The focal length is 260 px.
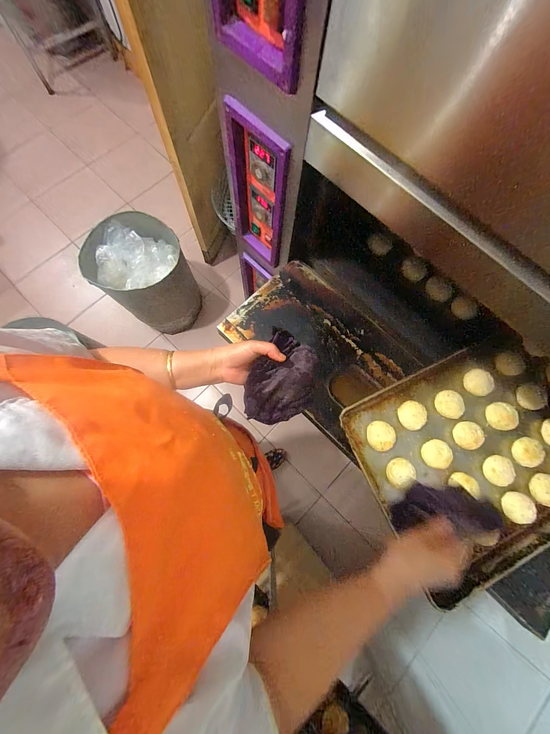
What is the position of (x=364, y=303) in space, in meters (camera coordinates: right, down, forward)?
(0.233, -0.166, 0.685)

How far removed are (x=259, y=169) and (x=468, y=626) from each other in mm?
1376

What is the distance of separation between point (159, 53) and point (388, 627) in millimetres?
1985

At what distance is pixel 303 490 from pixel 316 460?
6.68 inches

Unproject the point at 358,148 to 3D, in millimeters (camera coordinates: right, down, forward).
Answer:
(109, -287, 345)

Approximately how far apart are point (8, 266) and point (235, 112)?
5.670 ft

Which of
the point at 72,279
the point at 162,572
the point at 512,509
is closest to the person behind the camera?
the point at 162,572

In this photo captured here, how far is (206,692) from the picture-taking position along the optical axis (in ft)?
0.50

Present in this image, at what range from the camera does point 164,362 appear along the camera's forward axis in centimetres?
41.0

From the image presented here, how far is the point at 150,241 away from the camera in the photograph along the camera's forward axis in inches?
48.43

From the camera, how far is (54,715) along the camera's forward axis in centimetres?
10.3

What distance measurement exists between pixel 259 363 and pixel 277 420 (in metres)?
0.10

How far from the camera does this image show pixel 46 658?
0.365 ft

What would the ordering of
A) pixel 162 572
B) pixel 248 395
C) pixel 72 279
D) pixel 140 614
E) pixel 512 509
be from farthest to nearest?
pixel 72 279 > pixel 512 509 > pixel 248 395 > pixel 162 572 > pixel 140 614

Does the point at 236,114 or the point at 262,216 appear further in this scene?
the point at 262,216

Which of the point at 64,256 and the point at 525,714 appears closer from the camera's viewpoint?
the point at 525,714

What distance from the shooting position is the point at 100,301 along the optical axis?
154.5cm

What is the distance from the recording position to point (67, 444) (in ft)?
0.56

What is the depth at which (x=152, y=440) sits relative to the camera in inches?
8.64

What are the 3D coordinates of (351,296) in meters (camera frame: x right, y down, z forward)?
(0.200, -0.184, 0.685)

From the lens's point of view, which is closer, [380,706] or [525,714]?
[525,714]

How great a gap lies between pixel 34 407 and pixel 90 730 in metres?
0.17

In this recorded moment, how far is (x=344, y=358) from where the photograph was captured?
63.7 cm
